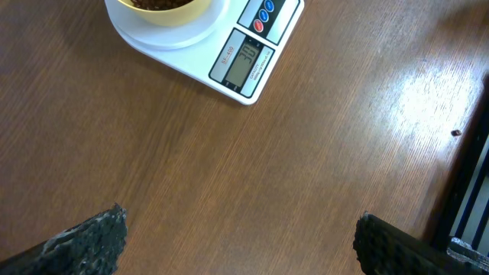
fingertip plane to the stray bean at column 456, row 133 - 0.207 metres
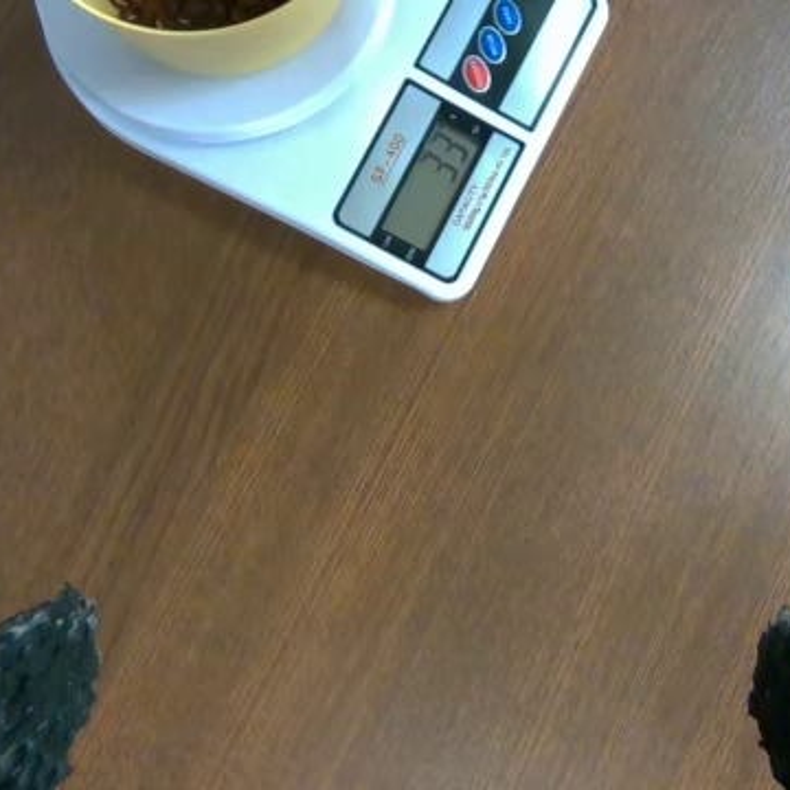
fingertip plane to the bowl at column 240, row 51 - 0.199 metres
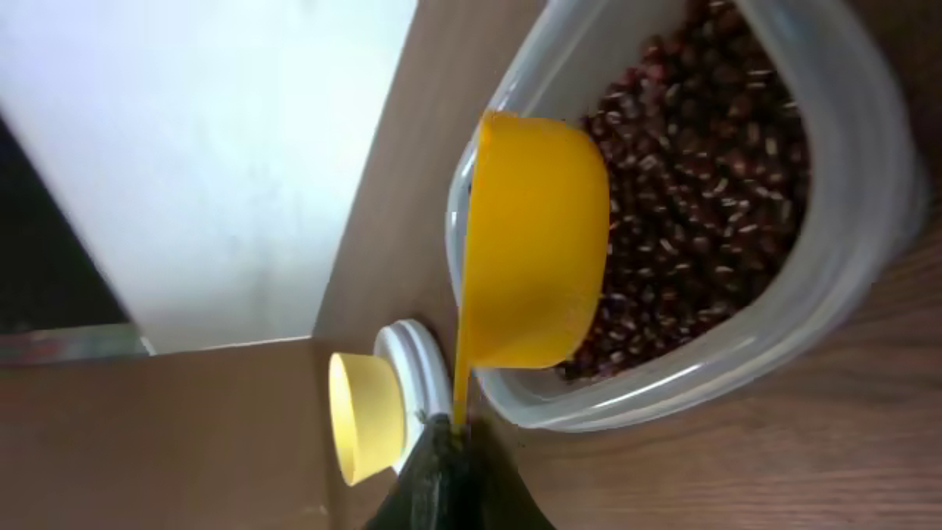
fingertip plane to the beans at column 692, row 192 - 0.073 metres
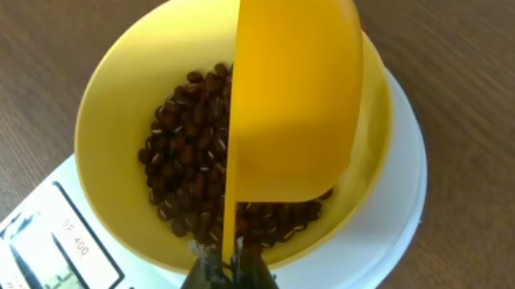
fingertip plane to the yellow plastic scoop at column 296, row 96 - 0.032 metres
